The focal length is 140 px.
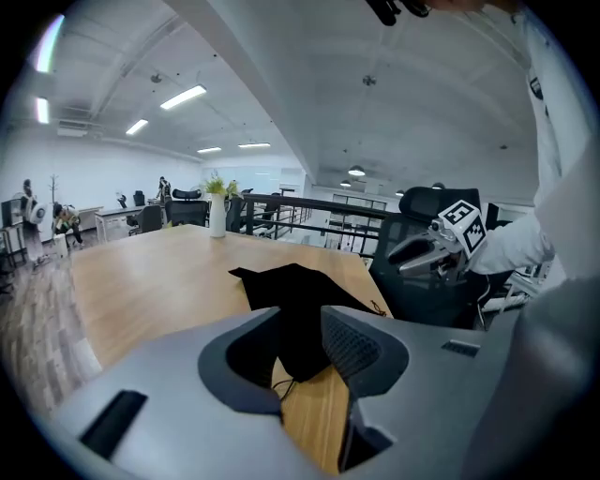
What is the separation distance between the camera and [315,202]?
111.9 cm

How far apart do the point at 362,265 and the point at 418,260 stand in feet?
1.225

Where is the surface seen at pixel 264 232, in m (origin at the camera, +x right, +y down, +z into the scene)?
(-0.622, -0.091, 2.388)

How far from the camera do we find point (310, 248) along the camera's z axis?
28.45 inches

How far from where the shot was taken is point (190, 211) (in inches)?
55.39

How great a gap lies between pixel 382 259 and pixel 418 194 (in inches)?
13.35

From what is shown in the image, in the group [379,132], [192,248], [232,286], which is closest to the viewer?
[232,286]

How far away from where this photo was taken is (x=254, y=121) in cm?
359.6

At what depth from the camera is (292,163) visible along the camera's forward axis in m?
5.188

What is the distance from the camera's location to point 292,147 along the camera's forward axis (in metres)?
2.709

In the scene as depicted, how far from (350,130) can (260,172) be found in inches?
141.15

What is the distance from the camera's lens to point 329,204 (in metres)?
1.102

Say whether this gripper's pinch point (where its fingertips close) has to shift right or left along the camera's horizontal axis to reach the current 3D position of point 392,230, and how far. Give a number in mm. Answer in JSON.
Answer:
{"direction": "right", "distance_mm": 427}

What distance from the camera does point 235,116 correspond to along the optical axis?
326.9 centimetres

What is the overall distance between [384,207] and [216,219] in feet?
24.756

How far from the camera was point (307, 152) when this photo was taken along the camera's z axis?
3.364 m

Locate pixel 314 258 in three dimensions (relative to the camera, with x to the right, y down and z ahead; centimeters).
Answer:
(5.8, 8.6, 60.1)

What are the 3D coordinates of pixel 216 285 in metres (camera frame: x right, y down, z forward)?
(-0.221, 0.123, 0.326)

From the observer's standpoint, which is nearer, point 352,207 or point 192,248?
point 192,248

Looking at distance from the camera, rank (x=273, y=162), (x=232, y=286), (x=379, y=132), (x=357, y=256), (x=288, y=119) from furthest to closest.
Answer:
(x=273, y=162), (x=379, y=132), (x=288, y=119), (x=357, y=256), (x=232, y=286)

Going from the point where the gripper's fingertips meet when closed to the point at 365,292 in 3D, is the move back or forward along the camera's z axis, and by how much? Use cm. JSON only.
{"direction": "forward", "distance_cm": 26.5}

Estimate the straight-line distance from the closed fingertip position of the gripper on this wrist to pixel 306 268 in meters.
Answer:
0.369

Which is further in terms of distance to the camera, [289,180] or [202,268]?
[289,180]

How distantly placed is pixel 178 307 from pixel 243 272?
168mm

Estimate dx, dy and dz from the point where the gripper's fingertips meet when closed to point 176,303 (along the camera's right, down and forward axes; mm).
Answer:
(-277, 88, 122)

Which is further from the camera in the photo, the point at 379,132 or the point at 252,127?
the point at 252,127

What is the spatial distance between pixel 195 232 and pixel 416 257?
3.315ft
